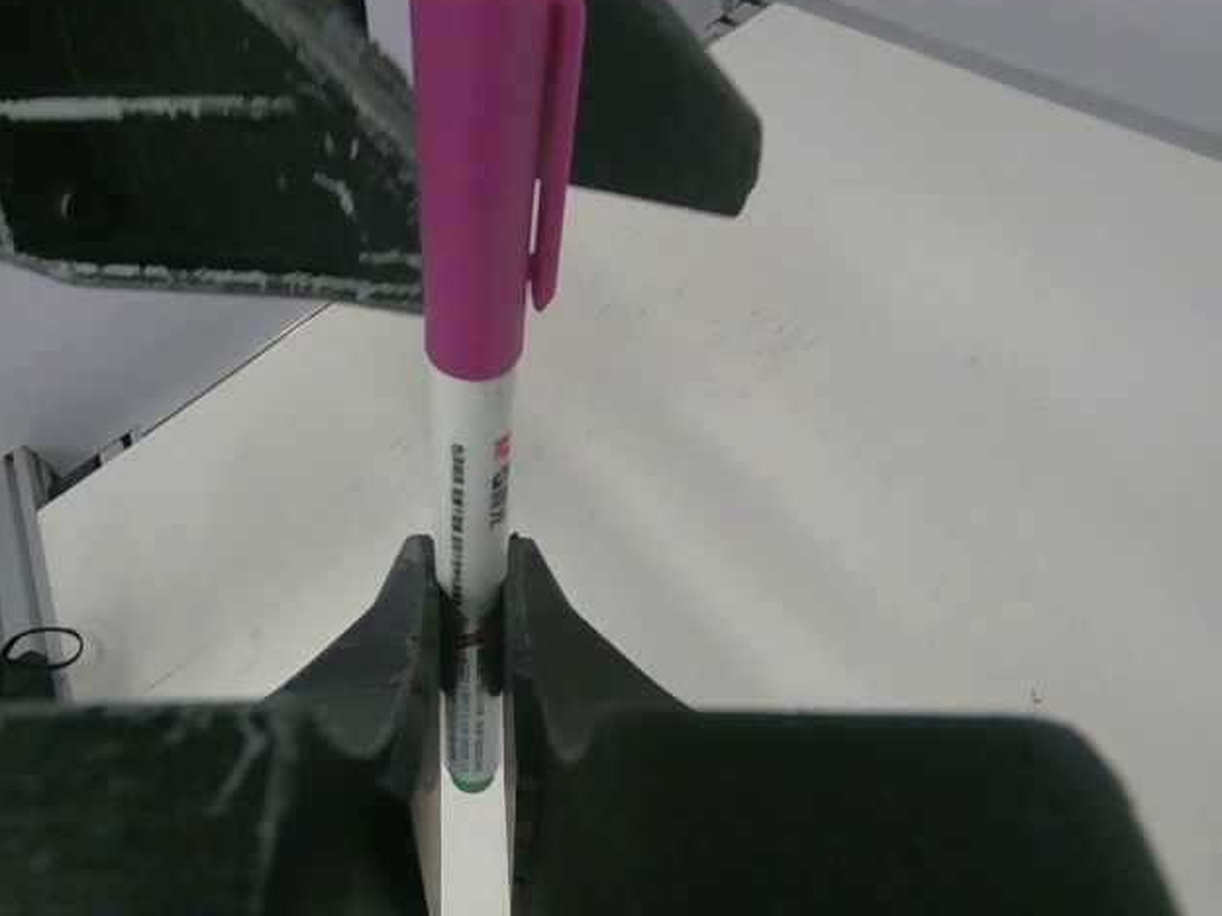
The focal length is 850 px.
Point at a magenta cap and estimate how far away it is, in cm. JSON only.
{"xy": [499, 22], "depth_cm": 6.8}
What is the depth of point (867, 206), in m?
0.509
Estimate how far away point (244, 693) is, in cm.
47.2
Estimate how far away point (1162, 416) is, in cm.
38.0
